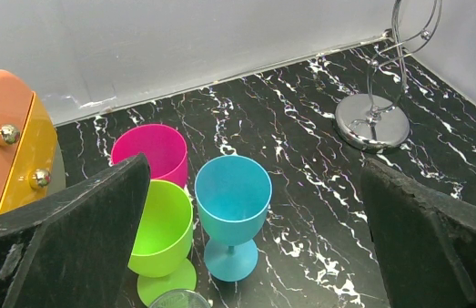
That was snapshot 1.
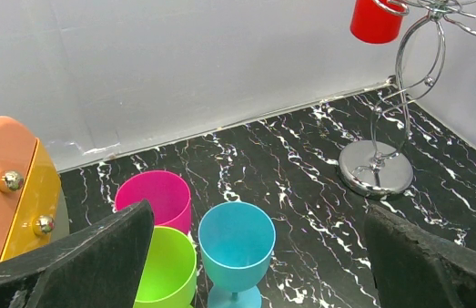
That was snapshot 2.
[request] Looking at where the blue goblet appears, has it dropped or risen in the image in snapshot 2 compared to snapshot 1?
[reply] dropped
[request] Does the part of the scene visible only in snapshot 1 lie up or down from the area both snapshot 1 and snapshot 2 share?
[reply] down
